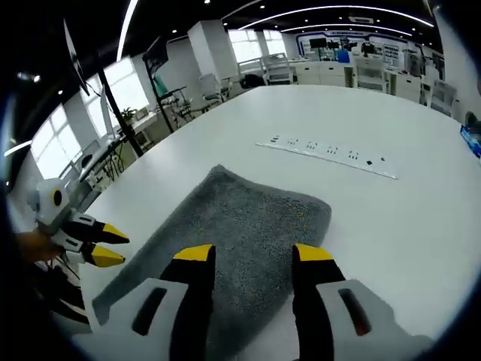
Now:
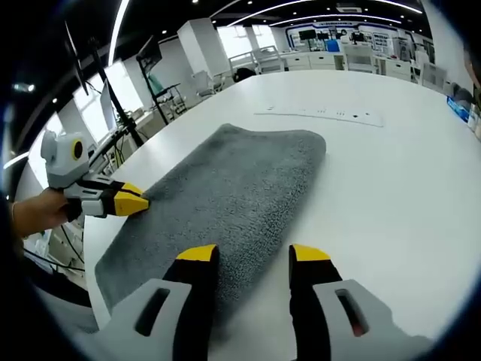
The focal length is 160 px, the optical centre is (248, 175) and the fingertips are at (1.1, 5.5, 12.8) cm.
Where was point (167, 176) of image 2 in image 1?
[154, 235]
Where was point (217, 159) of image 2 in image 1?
[206, 218]
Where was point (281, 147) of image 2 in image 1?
[280, 211]
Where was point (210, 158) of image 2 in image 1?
[199, 213]
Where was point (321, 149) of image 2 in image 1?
[325, 222]
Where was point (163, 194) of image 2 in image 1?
[151, 253]
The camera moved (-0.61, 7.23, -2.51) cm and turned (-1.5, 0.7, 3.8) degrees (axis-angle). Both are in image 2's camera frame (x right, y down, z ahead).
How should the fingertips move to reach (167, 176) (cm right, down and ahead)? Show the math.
Same point in image 1: (154, 235)
Lens distortion: too large to triangulate
Depth by eye: about 21.2 cm
Right of the camera: about -11.9 cm
Down from the camera: about 0.1 cm
Offset = (right, down, depth) - fingertips = (-11.9, 0.1, 21.2) - (1.1, 5.5, 12.8) = (-13.0, -5.4, 8.4) cm
Between the fingers? no
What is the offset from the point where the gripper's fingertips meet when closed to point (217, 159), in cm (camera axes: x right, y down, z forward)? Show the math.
Same point in image 1: (206, 218)
Lens distortion: small
With the camera's turn undone = (206, 218) rotated by (1.5, -0.7, -3.8) degrees = (207, 216)
Disparity in y = 216 - 159 = 57 px
Pixels from centre = 216 - 175 = 41 px
Depth = (focal length * move down - pixels from centre * move ahead) / disparity = (160 * 7.23 - 41 * (-2.51)) / 57 = (1156.8 - (-102.91)) / 57 = 1259.71 / 57 = 22.1 cm
Right of the camera = (x - centre x) * depth / focal length = (217 - 248) * 22.1 / 160 = -4.3 cm
Down from the camera = (y - centre y) * depth / focal length = (159 - 175) * 22.1 / 160 = -2.2 cm
Offset = (right, down, depth) - fingertips = (-4.3, -2.2, 22.1) - (1.1, 5.5, 12.8) = (-5.4, -7.7, 9.3) cm
Between the fingers? no
